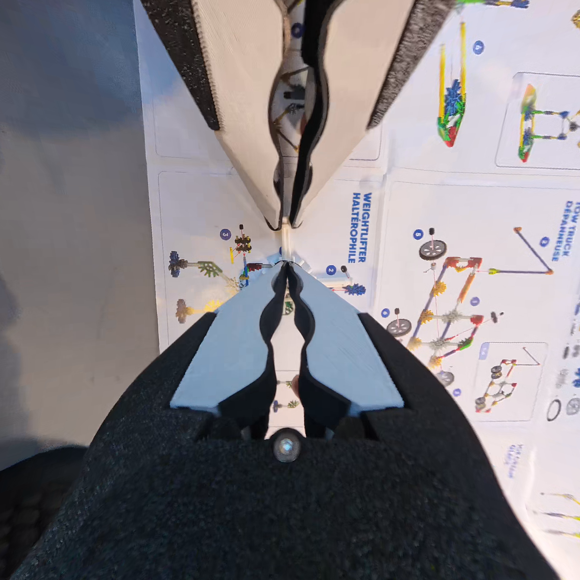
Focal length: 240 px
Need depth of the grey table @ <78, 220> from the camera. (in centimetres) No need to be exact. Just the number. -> 15
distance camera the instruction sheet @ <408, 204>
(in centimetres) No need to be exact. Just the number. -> 16
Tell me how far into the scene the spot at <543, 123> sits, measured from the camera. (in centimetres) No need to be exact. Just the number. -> 15
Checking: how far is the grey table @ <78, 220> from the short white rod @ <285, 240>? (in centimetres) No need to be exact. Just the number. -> 13
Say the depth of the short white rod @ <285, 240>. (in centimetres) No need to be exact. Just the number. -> 15
